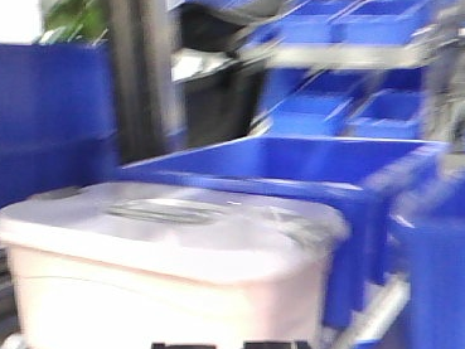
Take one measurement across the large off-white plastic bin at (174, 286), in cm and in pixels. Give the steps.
Actual size ≈ 29.6 cm
Edge pixels: (11, 269), (320, 302)
Apparent size = sqrt((320 - 11)^2 + (302 - 269)^2) = 311 px
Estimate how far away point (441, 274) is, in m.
0.529
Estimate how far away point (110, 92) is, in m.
1.008
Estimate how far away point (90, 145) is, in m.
1.102
